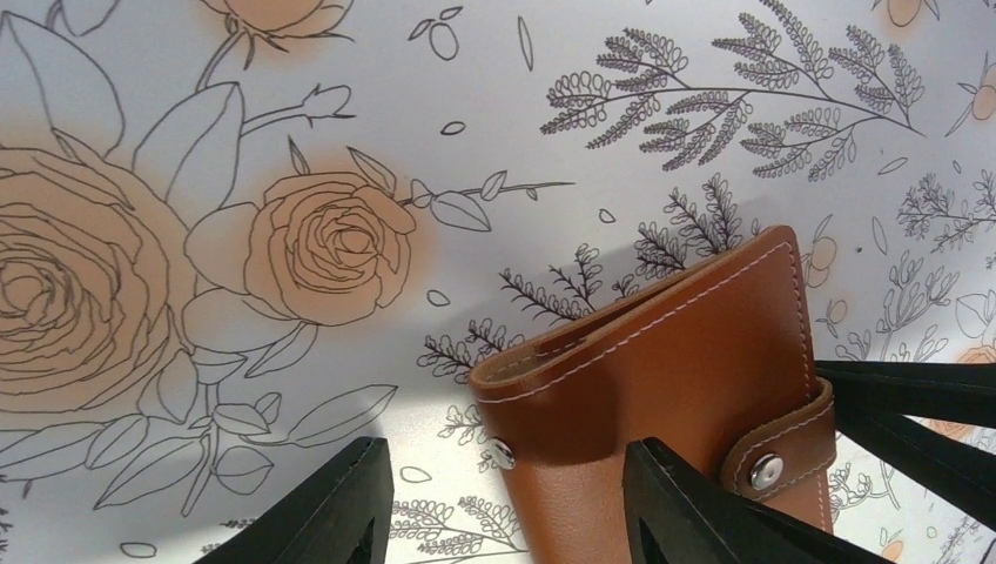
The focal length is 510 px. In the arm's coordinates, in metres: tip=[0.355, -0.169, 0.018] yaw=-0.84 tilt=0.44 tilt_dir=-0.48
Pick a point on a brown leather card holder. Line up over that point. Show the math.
Brown leather card holder: pixel (682, 369)
Spot straight below the gripper: (509, 464)
Offset right in the image ≈ 0.038 m
Offset up in the image ≈ 0.013 m
Image right, in the arm's axes = (cos(yaw), sin(yaw)) = (cos(-0.84), sin(-0.84)) = (0.667, -0.745)
Image up, in the arm's axes = (-sin(yaw), cos(yaw)) = (0.745, 0.667)
Move = offset right × image right + offset up × image up = 0.038 × (0.667, -0.745) + 0.013 × (0.745, 0.667) = (0.035, -0.020) m
New position = tip + move = (0.355, -0.169) + (0.035, -0.020) = (0.390, -0.189) m
Length of the move = √(0.035² + (-0.020)²) = 0.040 m
Lined up to begin with (within 0.02 m)? 0.040 ≥ 0.02, so no
